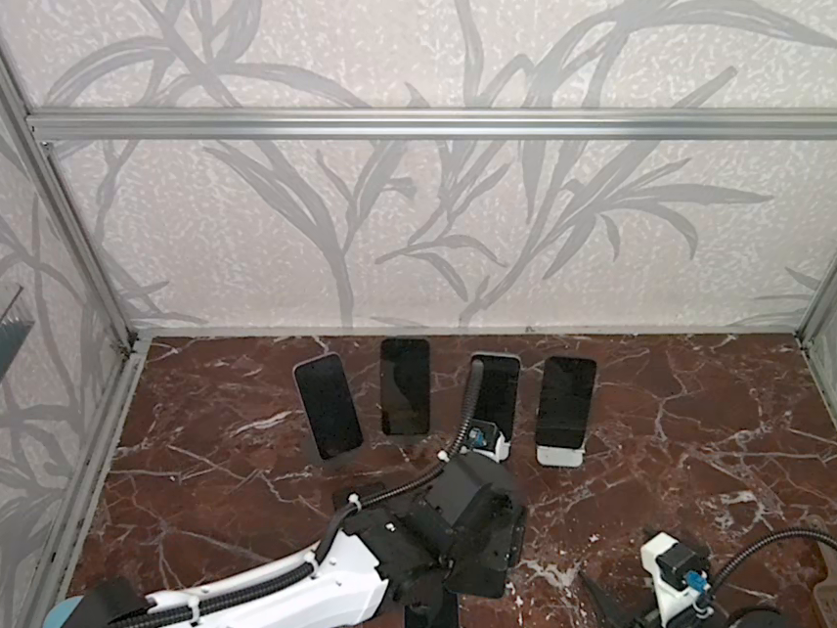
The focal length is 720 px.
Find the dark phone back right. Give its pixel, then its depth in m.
(559, 427), 1.047 m
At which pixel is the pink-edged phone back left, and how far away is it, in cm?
(323, 381), 99.1 cm
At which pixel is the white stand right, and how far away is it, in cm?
(548, 455), 107.5 cm
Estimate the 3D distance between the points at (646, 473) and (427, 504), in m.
0.532
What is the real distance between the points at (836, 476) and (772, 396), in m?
0.161
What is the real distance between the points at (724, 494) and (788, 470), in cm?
11.8
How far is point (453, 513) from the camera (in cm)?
63.0
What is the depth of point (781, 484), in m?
1.060
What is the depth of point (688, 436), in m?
1.115
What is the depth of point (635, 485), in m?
1.059
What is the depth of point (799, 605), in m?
0.939
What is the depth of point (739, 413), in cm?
115.6
